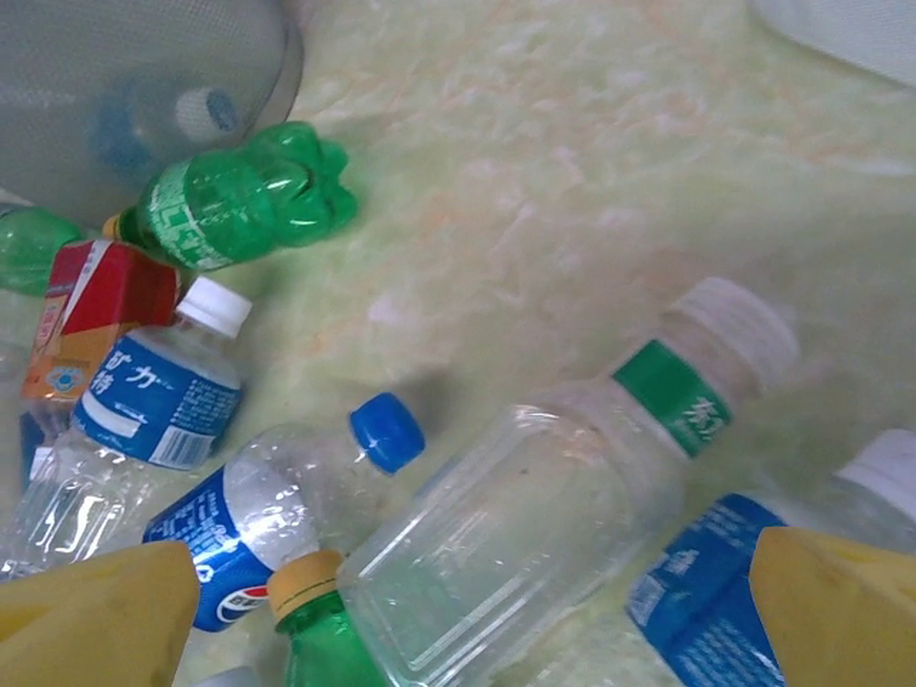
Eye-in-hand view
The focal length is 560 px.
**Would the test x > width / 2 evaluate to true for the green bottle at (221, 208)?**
no

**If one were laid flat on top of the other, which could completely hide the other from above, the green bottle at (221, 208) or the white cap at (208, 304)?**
the green bottle

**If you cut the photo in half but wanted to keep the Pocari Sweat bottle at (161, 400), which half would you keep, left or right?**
left

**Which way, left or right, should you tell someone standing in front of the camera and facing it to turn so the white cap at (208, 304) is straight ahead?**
right

